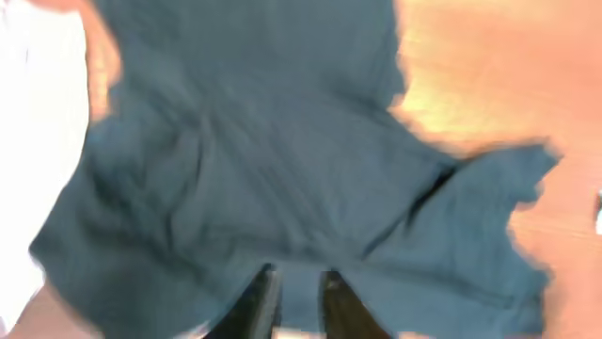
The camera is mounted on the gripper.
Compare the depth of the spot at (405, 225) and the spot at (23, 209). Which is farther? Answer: the spot at (405, 225)
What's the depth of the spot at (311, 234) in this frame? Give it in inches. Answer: 13.8 in
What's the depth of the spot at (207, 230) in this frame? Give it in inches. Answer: 12.3 in
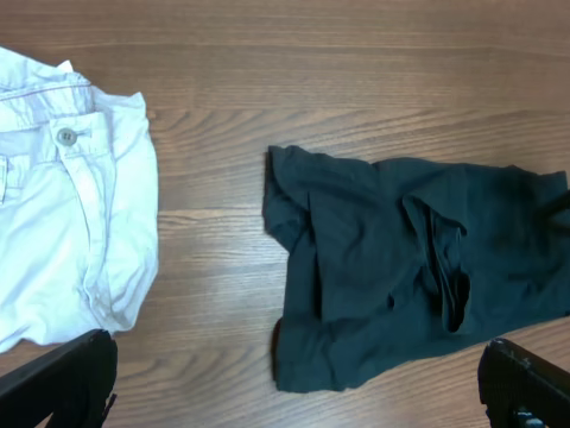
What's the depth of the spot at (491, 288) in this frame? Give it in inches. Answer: 18.8 in
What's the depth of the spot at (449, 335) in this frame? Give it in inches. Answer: 18.3 in
